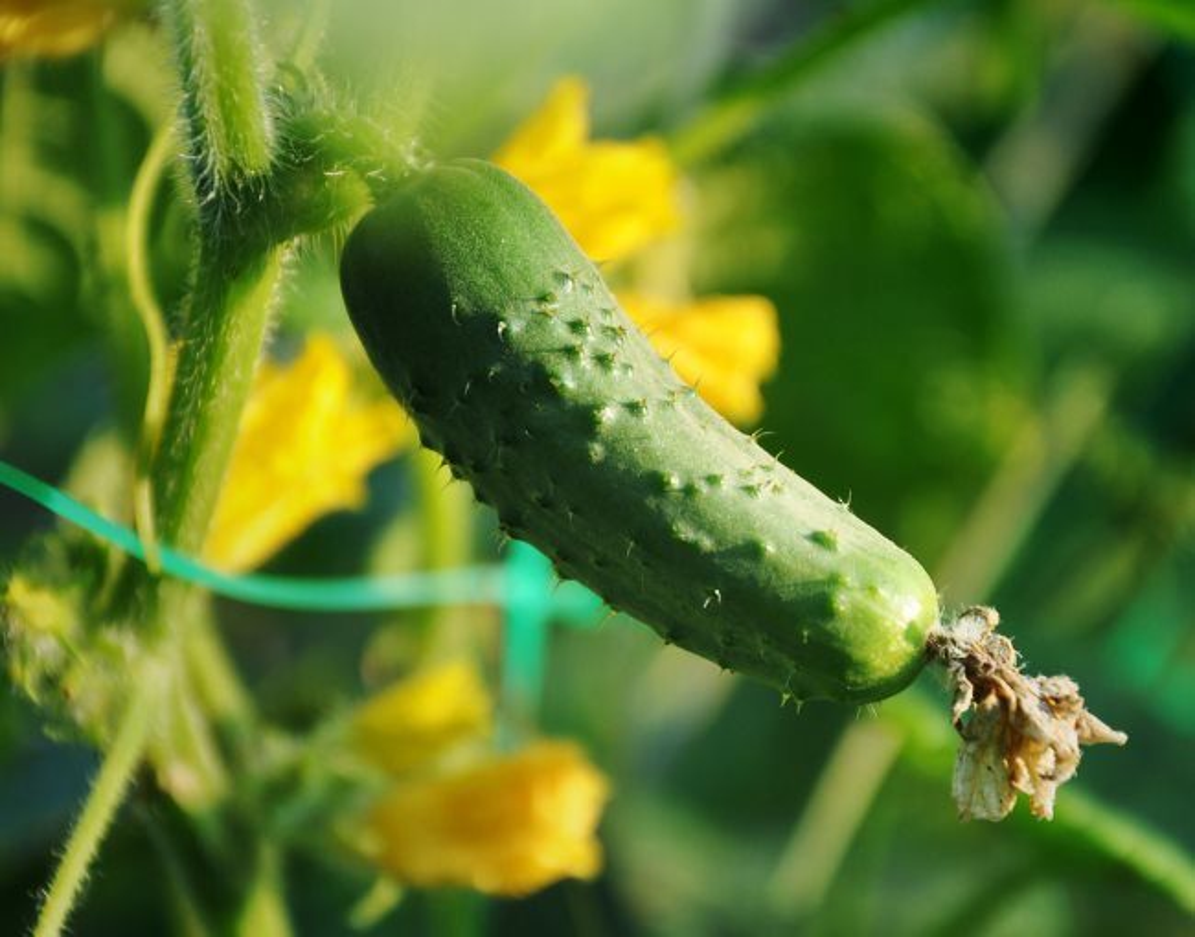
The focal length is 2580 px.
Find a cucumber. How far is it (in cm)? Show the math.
Position in the image: (616, 447)
Opposite edges: (363, 221), (898, 689)
Apparent span = √((898 - 363)² + (689 - 221)²) = 711 px
Real span ≈ 8.7 cm
Distance from the camera = focal length · real span / apparent span = 2580 · 8.7 / 711 = 31.6 cm
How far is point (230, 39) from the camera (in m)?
0.320
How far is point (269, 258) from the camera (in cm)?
32.8
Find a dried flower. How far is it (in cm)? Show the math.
Position in the image: (1010, 722)
Opposite edges: (964, 612), (1050, 816)
Apparent span = √((1050 - 964)² + (816 - 612)²) = 221 px
Real span ≈ 2.7 cm
Distance from the camera = focal length · real span / apparent span = 2580 · 2.7 / 221 = 31.5 cm
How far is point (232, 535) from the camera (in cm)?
40.0
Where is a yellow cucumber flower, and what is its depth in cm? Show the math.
Position in the image: (495, 824)
Opposite edges: (375, 844), (603, 803)
Apparent span = √((603 - 375)² + (844 - 803)²) = 232 px
Real span ≈ 3.7 cm
Distance from the camera = focal length · real span / apparent span = 2580 · 3.7 / 232 = 41.1 cm
